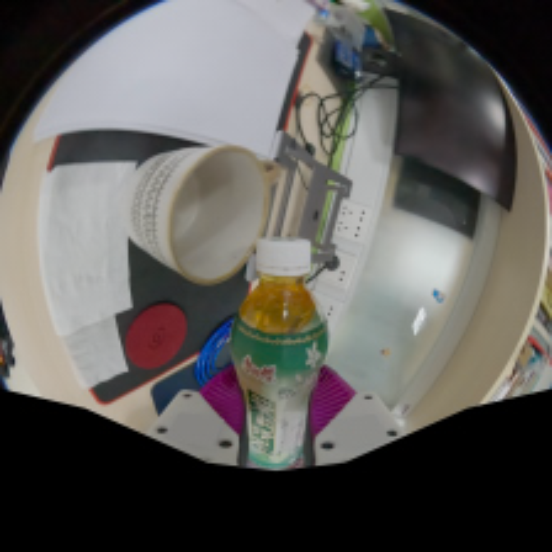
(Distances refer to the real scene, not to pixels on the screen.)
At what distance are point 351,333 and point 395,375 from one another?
0.605 feet

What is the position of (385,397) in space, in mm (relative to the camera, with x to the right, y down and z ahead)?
(319, 359, 493)

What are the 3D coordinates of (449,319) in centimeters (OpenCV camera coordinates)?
(41.6, 10.6, 38.2)

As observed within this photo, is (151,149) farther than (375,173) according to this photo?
No

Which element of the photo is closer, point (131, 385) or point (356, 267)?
point (131, 385)

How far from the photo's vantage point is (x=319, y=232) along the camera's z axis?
436mm

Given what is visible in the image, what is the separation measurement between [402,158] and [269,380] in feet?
1.74

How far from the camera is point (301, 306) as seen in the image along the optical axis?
102mm

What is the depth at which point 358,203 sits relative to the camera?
1.416ft

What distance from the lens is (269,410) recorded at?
108 millimetres

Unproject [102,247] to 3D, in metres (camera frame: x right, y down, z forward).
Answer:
(-0.133, -0.021, 0.122)

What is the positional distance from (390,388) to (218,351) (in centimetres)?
48.7

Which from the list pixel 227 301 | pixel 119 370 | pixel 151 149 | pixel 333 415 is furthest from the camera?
pixel 227 301

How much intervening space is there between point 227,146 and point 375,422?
15.3 cm

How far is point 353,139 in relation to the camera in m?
0.41

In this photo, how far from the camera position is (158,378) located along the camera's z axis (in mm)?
225

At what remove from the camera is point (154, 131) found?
117 mm

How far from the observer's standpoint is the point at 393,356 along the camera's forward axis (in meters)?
0.47

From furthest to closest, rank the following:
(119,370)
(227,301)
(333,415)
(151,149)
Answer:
1. (227,301)
2. (119,370)
3. (151,149)
4. (333,415)

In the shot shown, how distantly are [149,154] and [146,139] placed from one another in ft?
0.04

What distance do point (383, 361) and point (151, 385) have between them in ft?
1.74

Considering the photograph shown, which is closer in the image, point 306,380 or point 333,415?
point 333,415

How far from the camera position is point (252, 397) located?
10.9 cm
